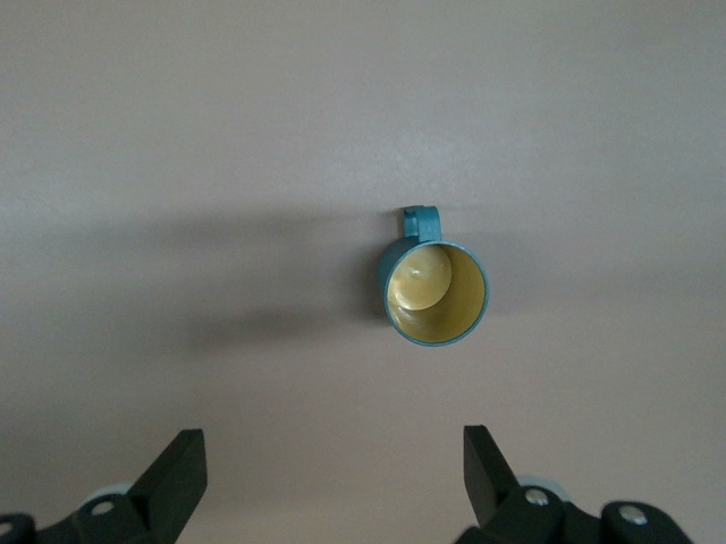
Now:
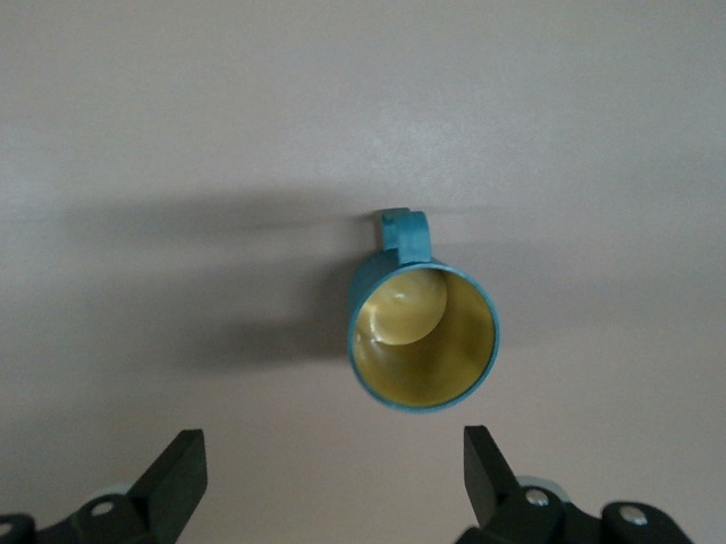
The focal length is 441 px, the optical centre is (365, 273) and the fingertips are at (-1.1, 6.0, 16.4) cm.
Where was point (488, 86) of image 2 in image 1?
[482, 116]
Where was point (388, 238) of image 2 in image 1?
[408, 228]
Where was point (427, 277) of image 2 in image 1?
[436, 257]
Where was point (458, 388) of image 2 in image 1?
[460, 330]
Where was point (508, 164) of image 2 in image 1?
[498, 174]
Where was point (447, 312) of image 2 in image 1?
[452, 283]
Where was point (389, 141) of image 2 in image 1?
[409, 156]
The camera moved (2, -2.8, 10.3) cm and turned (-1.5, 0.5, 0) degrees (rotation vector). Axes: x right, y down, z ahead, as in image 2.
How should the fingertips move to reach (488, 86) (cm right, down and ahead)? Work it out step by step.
Same point in image 1: (482, 116)
Lens distortion: small
With the camera's turn undone = (482, 116) rotated by (1.5, -0.5, 0) degrees = (479, 103)
Parallax in y = 103 - 86 = 17 px
Pixels from centre = 103 - 273 = -170 px
Depth = (focal length · move down - pixels from centre · move ahead) / parallax = (441 · (-2.8) - (-170) · 10.3) / 17 = (-1234.8 - (-1751)) / 17 = 516.2 / 17 = 30.4 cm
Right of the camera = (x - centre x) · depth / focal length = (488 - 365) · 30.4 / 441 = 8.5 cm
Down from the camera = (y - centre y) · depth / focal length = (86 - 273) · 30.4 / 441 = -12.9 cm
Offset = (right, down, depth) - fingertips = (8.5, -12.9, 30.4) - (-1.1, 6.0, 16.4) = (9.6, -18.9, 14.0) cm
Between the fingers? no
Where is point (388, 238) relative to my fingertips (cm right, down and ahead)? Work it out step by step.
Same point in image 1: (408, 228)
Lens distortion: small
With the camera's turn undone = (408, 228) rotated by (1.5, -0.5, 0) degrees = (404, 216)
Parallax in y = 216 - 238 = -22 px
Pixels from centre = 216 - 273 = -57 px
Depth = (focal length · move down - pixels from centre · move ahead) / parallax = (441 · (-2.8) - (-57) · 10.3) / (-22) = (-1234.8 - (-587.1)) / (-22) = -647.7 / (-22) = 29.4 cm
Right of the camera = (x - centre x) · depth / focal length = (388 - 365) · 29.4 / 441 = 1.5 cm
Down from the camera = (y - centre y) · depth / focal length = (238 - 273) · 29.4 / 441 = -2.3 cm
Offset = (right, down, depth) - fingertips = (1.5, -2.3, 29.4) - (-1.1, 6.0, 16.4) = (2.6, -8.3, 13.0) cm
Between the fingers? no
